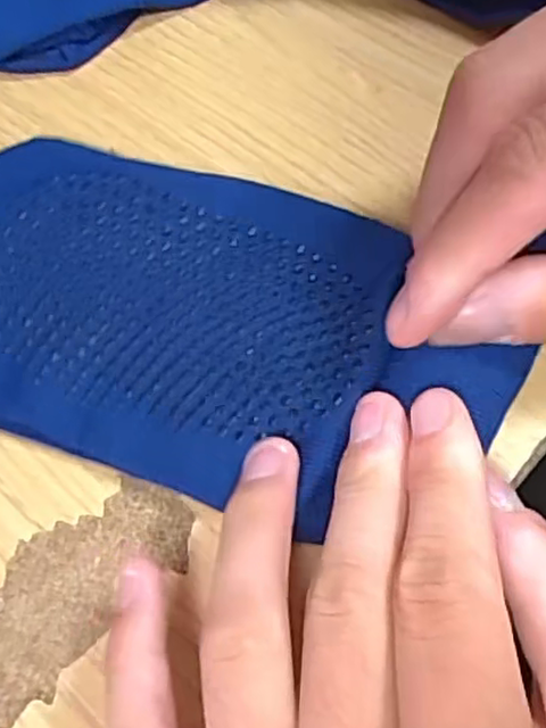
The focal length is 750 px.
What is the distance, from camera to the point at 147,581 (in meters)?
0.156

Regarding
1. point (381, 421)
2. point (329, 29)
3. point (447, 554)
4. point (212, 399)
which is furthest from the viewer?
point (329, 29)

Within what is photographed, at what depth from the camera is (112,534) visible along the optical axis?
0.602 feet

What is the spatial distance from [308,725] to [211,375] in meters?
0.090

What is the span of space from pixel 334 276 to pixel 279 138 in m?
0.058

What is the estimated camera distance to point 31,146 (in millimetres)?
218

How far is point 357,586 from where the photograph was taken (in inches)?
5.46

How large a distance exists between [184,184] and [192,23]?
8.1 centimetres

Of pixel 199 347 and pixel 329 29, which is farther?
pixel 329 29

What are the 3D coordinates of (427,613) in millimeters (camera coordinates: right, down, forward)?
(27, 43, 129)

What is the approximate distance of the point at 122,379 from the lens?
0.638 feet

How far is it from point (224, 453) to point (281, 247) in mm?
57

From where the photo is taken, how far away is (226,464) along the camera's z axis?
182 mm

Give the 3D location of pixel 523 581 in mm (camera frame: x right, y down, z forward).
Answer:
(51, 45, 154)

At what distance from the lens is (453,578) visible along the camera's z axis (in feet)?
0.433

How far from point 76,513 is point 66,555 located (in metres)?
0.010

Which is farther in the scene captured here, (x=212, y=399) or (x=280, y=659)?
(x=212, y=399)

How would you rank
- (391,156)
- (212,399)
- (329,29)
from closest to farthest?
1. (212,399)
2. (391,156)
3. (329,29)

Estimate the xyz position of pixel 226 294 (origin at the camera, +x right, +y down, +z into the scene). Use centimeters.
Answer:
(-1.2, -1.9, 20.1)

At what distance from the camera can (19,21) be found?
245 millimetres

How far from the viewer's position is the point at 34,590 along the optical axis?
0.179 metres

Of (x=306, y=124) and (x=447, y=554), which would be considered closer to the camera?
(x=447, y=554)

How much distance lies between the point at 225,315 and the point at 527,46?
0.094 meters
